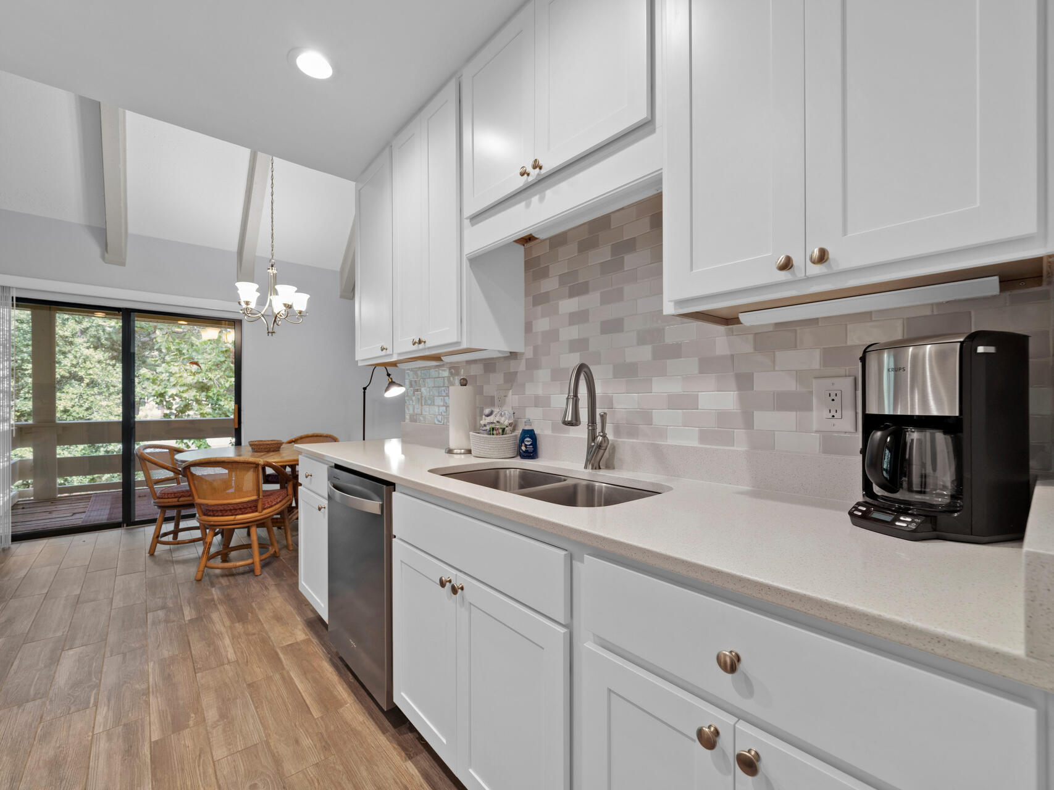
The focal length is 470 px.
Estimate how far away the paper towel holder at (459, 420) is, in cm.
217.4
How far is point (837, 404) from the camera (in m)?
1.162
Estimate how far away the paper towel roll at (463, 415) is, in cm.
219.9
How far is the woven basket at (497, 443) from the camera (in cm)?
196.1
